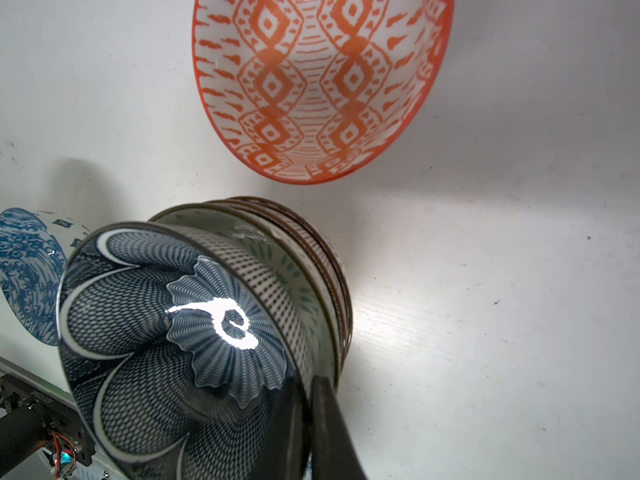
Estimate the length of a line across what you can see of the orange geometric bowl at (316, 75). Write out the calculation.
Actual span ~ 10.7 cm
Edge pixels: (199, 92), (428, 92)
Span in pixels = 428 - 199 = 229 px
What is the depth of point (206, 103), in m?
0.137
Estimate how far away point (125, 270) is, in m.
0.120
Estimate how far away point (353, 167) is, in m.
0.118
